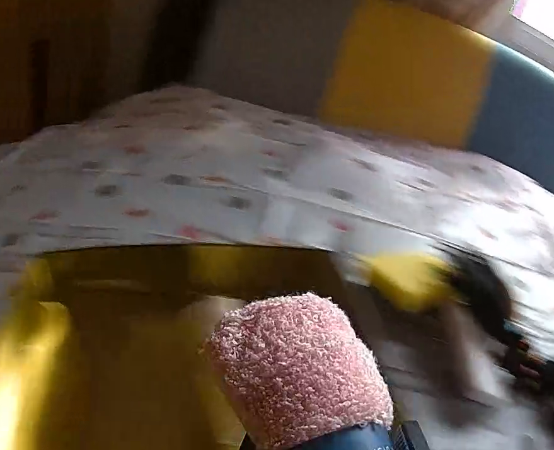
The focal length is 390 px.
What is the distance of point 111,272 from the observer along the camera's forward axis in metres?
0.320

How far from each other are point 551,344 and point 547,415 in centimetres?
12.8

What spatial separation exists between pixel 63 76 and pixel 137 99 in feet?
1.732

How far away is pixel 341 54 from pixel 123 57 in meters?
0.843

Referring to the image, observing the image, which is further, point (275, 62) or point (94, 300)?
point (275, 62)

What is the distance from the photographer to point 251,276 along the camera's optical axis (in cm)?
34.3

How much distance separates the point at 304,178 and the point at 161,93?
1.575 feet

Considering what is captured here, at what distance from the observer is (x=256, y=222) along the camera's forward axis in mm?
459

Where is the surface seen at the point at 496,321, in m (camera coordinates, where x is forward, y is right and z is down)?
(0.308, 0.202, 0.081)

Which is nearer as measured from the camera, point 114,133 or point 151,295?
point 151,295

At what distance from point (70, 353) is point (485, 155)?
40.42 inches

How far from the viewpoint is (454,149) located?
0.893 metres

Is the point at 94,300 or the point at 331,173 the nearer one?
the point at 94,300

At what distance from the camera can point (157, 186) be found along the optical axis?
0.498m

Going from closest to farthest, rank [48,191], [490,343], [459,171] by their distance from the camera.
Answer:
1. [490,343]
2. [48,191]
3. [459,171]

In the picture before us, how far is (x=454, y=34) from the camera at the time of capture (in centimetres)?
86.6

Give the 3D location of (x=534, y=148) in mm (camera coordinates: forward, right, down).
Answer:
(899, 691, -259)

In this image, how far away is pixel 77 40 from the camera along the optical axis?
43.55 inches

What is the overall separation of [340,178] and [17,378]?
20.44 inches

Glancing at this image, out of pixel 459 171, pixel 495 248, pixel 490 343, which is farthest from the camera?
pixel 459 171

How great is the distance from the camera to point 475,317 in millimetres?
322

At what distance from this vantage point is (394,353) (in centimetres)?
32.4

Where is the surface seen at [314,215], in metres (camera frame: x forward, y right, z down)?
(0.506, 0.049, -0.013)
